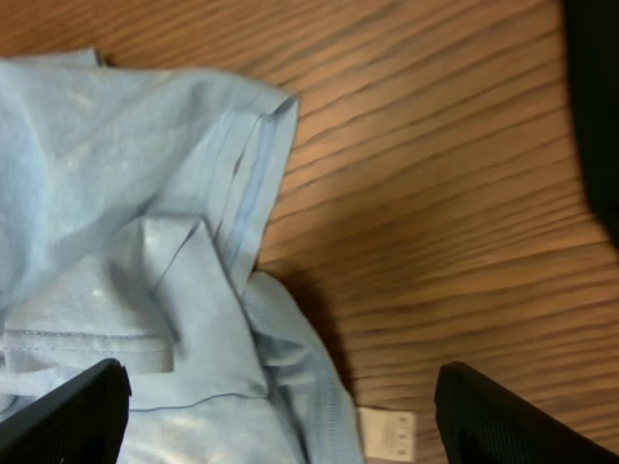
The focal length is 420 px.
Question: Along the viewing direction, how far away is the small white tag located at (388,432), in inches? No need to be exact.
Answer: 8 inches.

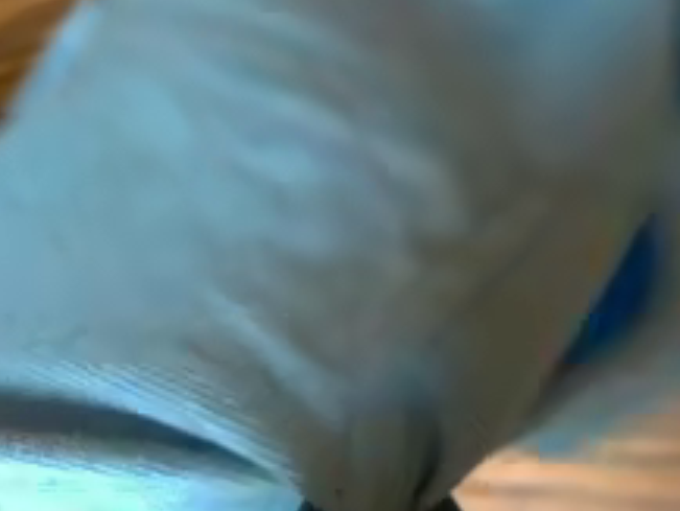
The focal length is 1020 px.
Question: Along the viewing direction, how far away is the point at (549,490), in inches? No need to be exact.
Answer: 9 inches.

